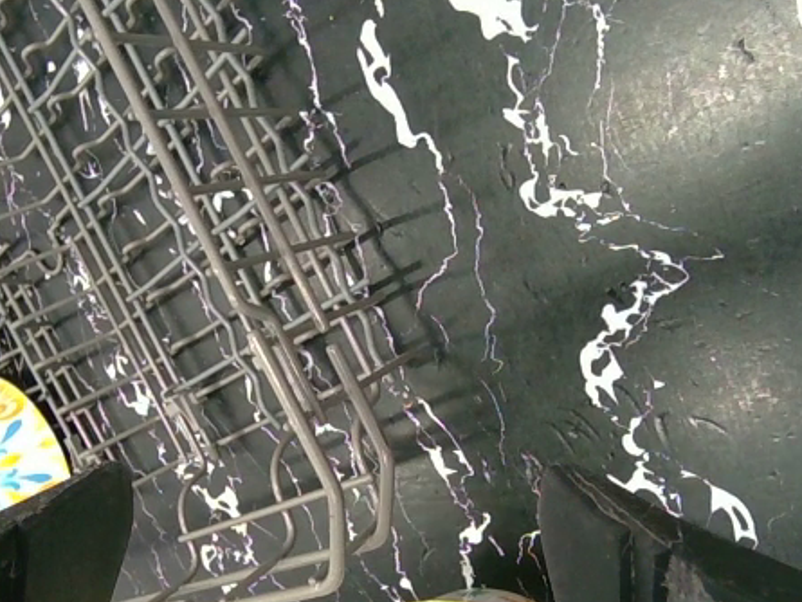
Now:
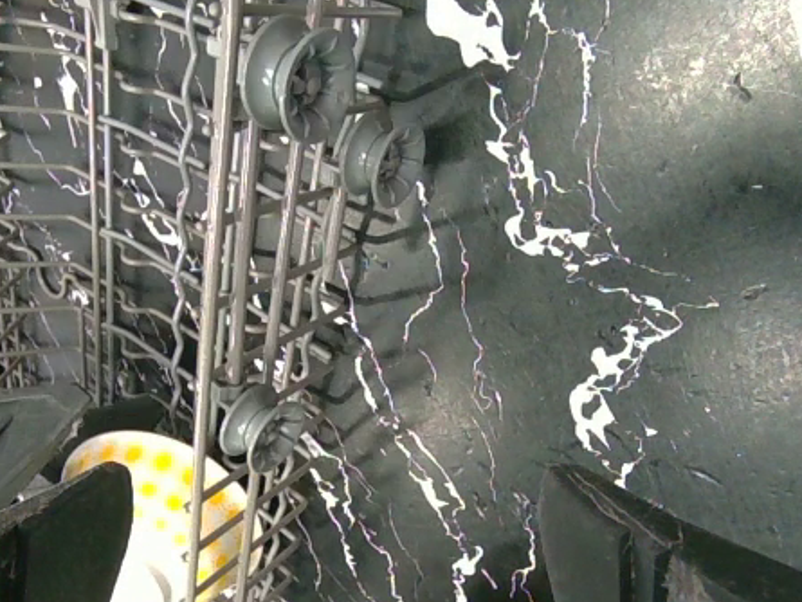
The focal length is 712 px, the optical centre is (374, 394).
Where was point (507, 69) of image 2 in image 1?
[525, 40]
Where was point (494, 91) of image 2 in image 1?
[512, 61]
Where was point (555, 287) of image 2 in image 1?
[568, 247]
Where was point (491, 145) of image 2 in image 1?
[508, 112]
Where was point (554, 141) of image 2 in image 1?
[568, 106]
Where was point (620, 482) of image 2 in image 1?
[629, 439]
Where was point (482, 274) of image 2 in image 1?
[496, 238]
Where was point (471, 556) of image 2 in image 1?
[478, 523]
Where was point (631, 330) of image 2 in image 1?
[640, 285]
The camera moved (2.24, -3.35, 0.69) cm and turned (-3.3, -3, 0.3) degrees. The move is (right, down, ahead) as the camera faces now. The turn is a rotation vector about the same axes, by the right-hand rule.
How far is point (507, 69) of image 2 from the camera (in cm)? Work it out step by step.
Same point in image 1: (525, 40)
Lens distortion: small
Corrected for the turn = (525, 40) rotated by (3.3, 3, -0.3) degrees = (568, -19)
Parallax in y = -19 - 69 = -88 px
Pixels from centre = -19 - 394 = -413 px
Depth = (focal length * move down - pixels from centre * move ahead) / parallax = (712 * (-3.35) - (-413) * 0.69) / (-88) = (-2385.2 - (-284.97)) / (-88) = -2100.23 / (-88) = 23.9 cm
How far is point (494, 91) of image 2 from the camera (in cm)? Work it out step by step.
Same point in image 1: (512, 61)
Lens distortion: small
Corrected for the turn = (512, 61) rotated by (3.3, 3, -0.3) degrees = (554, 4)
Parallax in y = 4 - 91 = -87 px
Pixels from centre = 4 - 394 = -390 px
Depth = (focal length * move down - pixels from centre * move ahead) / parallax = (712 * (-3.35) - (-390) * 0.69) / (-87) = (-2385.2 - (-269.1)) / (-87) = -2116.1 / (-87) = 24.3 cm
